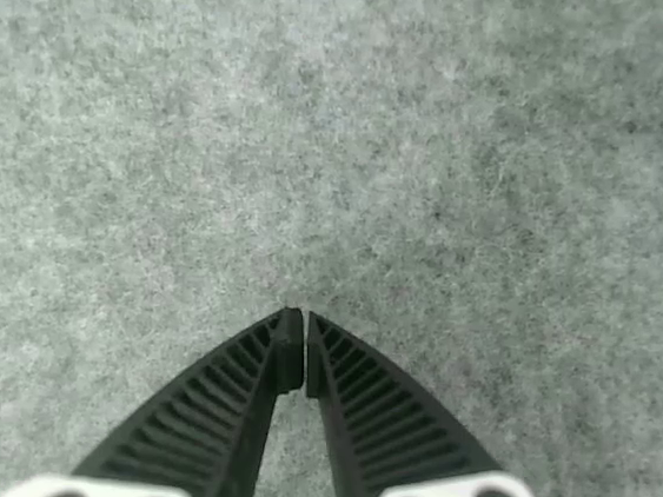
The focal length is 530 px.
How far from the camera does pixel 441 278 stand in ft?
0.451

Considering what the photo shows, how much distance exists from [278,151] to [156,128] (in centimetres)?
3.3

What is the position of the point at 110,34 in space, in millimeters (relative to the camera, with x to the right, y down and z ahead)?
(-59, -57, 142)

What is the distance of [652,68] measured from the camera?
140mm

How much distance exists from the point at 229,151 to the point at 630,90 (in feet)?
0.353

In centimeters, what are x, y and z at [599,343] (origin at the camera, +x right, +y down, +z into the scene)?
(6.8, 2.4, 13.5)

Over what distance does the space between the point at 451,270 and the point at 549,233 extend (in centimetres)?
2.7

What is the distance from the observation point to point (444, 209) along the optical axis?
0.138 m

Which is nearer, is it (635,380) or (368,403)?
(368,403)

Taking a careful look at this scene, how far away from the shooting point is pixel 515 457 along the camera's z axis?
5.31 inches

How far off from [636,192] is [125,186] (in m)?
0.134

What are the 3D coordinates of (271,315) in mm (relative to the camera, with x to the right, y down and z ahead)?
(-14, 16, 127)

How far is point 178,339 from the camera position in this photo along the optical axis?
0.137 metres

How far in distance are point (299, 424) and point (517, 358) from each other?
5.8 centimetres

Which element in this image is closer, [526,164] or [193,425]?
[193,425]

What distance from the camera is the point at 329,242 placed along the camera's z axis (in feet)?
0.454

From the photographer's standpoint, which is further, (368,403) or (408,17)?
(408,17)

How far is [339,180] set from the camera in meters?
0.139

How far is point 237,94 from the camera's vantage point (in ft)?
0.461

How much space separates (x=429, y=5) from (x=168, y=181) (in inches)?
3.30

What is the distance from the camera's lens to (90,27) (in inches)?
5.59
